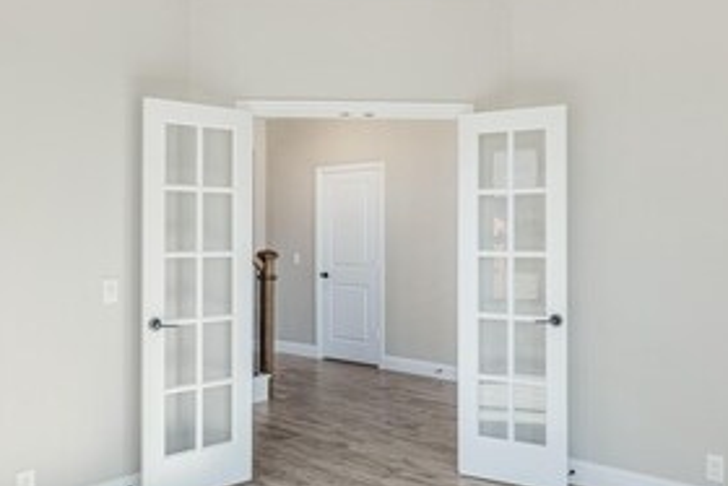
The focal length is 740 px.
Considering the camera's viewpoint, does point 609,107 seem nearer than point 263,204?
Yes

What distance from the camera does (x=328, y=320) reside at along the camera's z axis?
8424 millimetres

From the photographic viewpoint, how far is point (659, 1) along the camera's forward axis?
3.91m

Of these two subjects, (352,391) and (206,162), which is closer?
(206,162)

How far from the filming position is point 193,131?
4193mm

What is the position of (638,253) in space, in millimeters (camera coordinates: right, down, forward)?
(1513, 56, 4003)

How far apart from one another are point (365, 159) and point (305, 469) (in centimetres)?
412

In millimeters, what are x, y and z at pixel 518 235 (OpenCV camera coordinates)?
(919, -47, 4320)

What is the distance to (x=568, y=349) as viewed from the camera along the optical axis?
4207 mm

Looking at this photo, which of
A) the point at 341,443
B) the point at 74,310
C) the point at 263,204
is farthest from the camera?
the point at 263,204

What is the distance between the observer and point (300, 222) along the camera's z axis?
8.76m

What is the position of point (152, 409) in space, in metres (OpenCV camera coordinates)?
(-1.13, 0.89, 4.02)

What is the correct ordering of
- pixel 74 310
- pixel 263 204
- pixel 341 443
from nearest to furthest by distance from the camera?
1. pixel 74 310
2. pixel 341 443
3. pixel 263 204

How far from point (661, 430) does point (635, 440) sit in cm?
17

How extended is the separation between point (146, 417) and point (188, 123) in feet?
5.28

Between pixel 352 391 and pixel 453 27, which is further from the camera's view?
pixel 352 391

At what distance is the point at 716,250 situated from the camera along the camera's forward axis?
371cm

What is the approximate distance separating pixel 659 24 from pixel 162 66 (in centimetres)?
278

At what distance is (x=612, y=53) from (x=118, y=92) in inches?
108

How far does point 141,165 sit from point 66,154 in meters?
0.41

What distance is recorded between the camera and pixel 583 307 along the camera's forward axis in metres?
4.22

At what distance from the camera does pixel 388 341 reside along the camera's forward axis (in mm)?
7800

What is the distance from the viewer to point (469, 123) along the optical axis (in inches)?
173
